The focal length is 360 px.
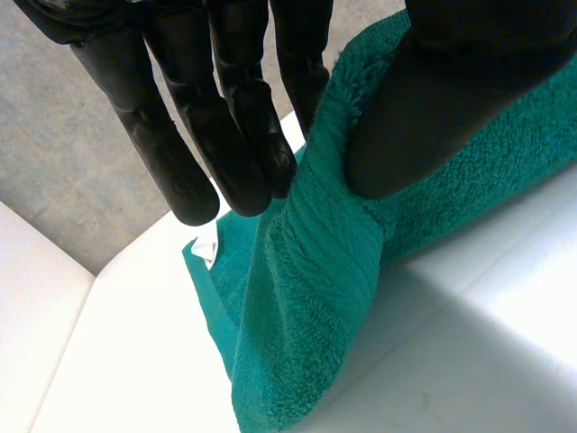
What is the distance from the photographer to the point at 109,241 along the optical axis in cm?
63.4

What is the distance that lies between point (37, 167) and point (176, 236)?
0.26 meters

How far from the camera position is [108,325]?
0.42 metres

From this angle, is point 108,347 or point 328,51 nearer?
point 108,347

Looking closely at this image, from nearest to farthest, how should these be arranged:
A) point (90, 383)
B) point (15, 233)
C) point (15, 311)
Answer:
point (90, 383) < point (15, 311) < point (15, 233)

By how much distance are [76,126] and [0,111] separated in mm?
100

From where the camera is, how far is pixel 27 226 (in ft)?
1.85

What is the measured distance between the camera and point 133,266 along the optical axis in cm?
53.2

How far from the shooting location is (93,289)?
0.56m

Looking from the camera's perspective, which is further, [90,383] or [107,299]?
[107,299]

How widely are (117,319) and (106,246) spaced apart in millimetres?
256

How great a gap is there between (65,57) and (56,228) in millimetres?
277

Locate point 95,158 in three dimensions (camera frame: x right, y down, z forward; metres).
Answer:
(-0.323, -0.102, 0.585)

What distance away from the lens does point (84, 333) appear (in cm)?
44.9

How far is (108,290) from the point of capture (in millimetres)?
516

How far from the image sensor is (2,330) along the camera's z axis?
40.0 centimetres

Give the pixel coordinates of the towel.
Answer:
(306, 270)

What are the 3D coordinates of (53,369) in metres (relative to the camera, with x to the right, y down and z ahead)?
(-0.277, 0.177, 0.413)
